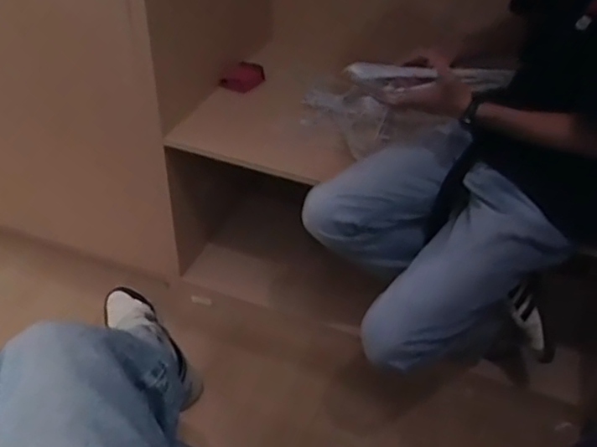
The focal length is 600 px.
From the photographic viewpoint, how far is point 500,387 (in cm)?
136.0

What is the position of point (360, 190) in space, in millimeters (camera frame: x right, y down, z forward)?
(108, -58, 1046)

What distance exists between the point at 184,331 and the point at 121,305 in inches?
16.23

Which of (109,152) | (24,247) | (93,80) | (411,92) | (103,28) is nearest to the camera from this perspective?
(411,92)

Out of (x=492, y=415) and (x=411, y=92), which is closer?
(x=411, y=92)

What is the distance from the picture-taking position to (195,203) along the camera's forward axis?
1.50m

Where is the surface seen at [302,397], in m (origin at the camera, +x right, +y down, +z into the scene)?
(0.009, 0.396, 1.359)

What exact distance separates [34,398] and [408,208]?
2.420 feet

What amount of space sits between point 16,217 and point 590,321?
1518 millimetres

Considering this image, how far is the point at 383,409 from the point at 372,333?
1.390 ft

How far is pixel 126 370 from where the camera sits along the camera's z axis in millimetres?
575

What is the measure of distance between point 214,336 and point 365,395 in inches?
16.34

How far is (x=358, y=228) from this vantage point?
107.5 centimetres

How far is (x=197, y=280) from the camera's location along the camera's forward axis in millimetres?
1591

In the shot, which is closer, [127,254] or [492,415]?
[492,415]

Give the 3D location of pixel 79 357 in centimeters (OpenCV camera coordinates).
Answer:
(-19.4, 11.8, 52.9)

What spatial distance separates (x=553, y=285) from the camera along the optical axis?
46.65 inches

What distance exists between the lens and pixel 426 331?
0.97 meters

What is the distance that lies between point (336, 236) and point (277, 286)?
1.607ft

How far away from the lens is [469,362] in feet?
4.49

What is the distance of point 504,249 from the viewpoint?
3.211 ft

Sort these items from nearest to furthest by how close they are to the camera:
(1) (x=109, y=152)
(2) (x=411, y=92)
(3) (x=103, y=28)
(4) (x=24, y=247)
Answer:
(2) (x=411, y=92) < (3) (x=103, y=28) < (1) (x=109, y=152) < (4) (x=24, y=247)

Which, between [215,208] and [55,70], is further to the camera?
[215,208]
